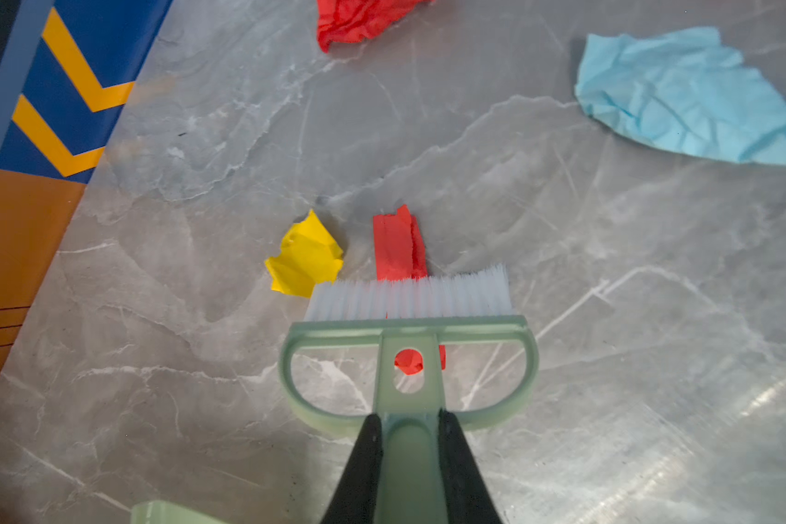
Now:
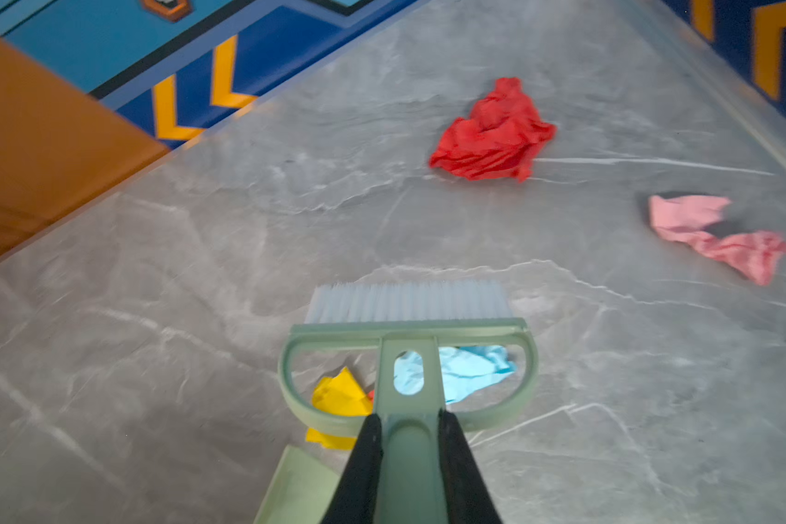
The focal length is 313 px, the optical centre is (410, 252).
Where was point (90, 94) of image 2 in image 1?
out of view
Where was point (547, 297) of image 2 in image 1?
[527, 150]
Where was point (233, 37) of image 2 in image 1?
[51, 13]
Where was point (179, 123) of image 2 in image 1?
[73, 150]
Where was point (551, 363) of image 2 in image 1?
[558, 238]
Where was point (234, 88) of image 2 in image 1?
[103, 81]
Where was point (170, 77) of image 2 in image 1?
[21, 99]
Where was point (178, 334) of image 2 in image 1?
[154, 369]
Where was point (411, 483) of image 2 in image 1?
on the gripper
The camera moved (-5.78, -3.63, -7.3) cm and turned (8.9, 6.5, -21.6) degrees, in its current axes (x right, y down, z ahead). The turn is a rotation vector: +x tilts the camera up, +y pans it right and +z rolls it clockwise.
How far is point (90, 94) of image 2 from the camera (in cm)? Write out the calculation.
In image 1: out of view, so can't triangulate
Depth ≈ 33.5 cm
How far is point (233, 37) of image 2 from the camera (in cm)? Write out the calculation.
In image 1: (51, 13)
Lens distortion: small, but non-square pixels can throw off triangulation
Depth ≈ 34.7 cm
